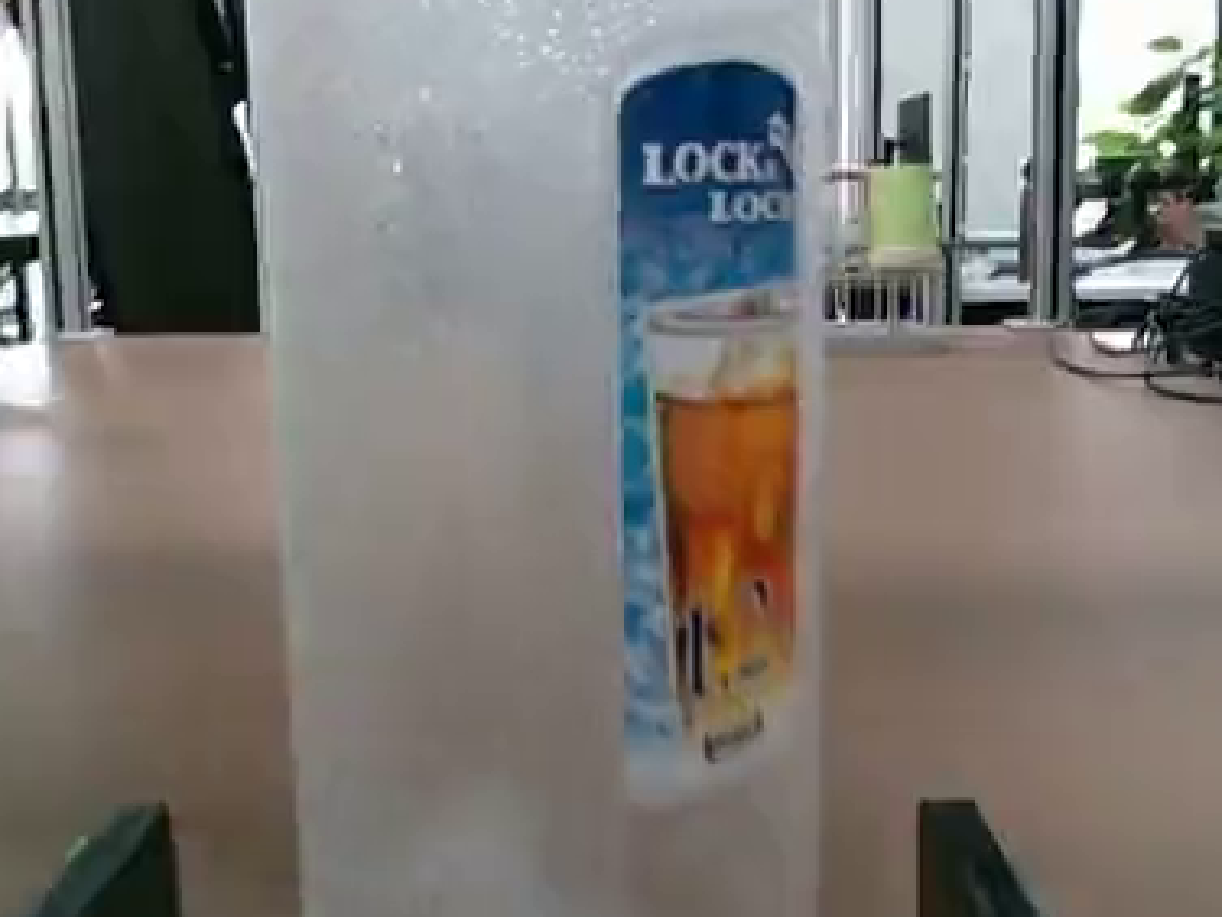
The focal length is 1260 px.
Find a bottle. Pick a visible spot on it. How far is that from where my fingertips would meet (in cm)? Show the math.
Where the fingertips would meet: pixel (559, 814), depth ≈ 15.6 cm
Bottle: pixel (547, 372), depth ≈ 16.9 cm
Forward = object depth − fingertip depth = 16.9 − 15.6 = 1.3 cm
Right of the fingertips ≈ -0.2 cm
Down from the fingertips ≈ -5.5 cm
Total distance = √(forward² + right² + down²) = √(1.3² + (-0.2)² + (-5.5)²) = 5.7 cm
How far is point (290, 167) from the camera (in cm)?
17.6
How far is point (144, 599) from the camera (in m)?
0.498
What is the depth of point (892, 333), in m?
1.248
